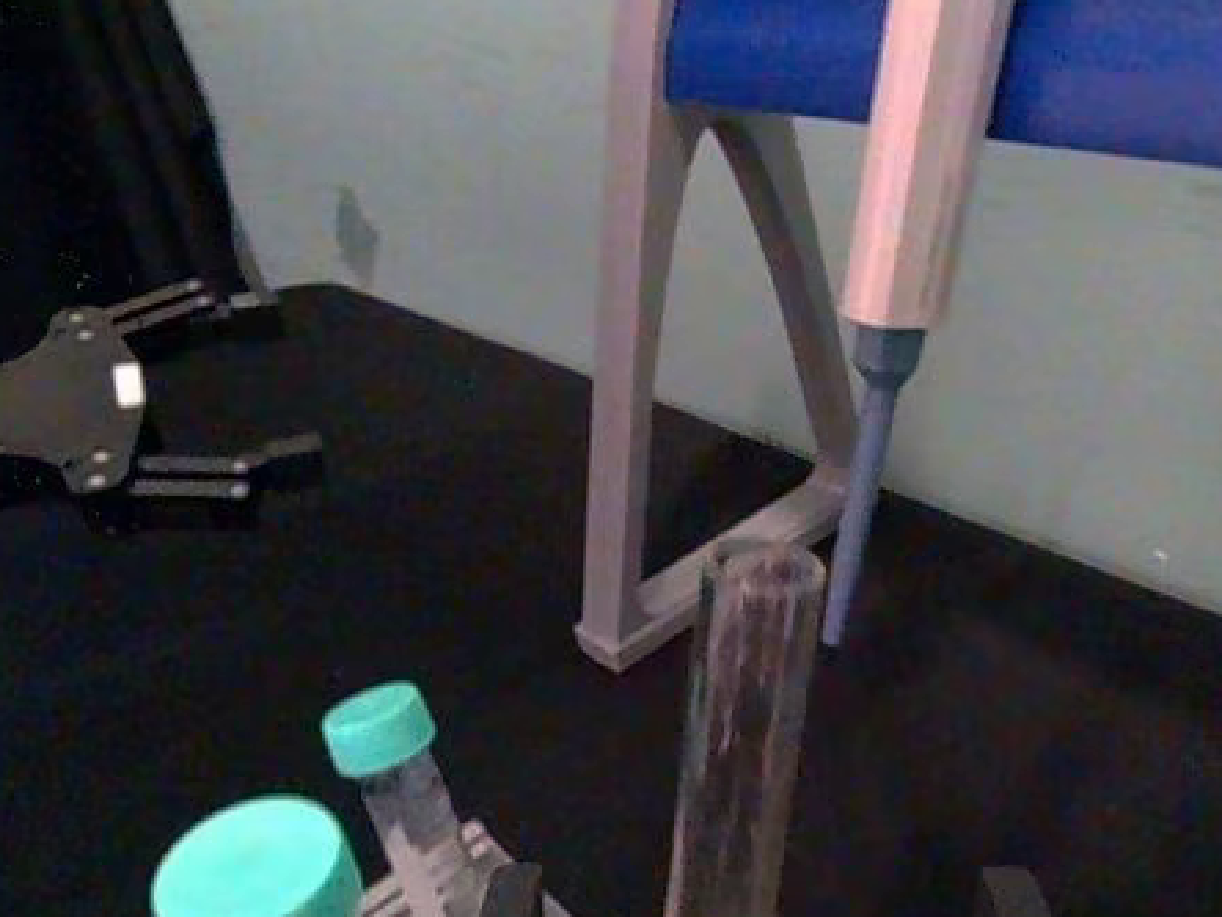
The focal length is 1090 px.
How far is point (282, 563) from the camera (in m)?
0.520
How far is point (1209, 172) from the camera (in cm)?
35.9
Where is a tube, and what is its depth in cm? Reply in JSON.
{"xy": [752, 654], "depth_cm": 15.3}
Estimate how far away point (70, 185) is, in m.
0.883
